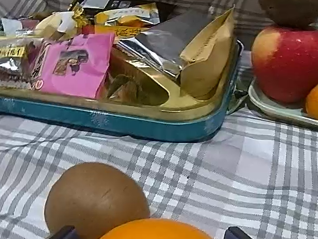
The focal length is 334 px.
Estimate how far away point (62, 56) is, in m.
0.289
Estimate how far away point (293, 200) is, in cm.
21.1
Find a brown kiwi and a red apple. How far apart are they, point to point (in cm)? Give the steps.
Brown kiwi: at (96, 200), depth ≈ 16.5 cm
Red apple: at (290, 64), depth ≈ 26.4 cm
Offset across the image ≈ 17.6 cm
Depth offset = 26.4 - 16.5 = 9.9 cm
Distance = sqrt(offset across the image^2 + depth offset^2) = sqrt(17.6^2 + 9.9^2) = 20.2 cm
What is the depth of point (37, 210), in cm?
21.2
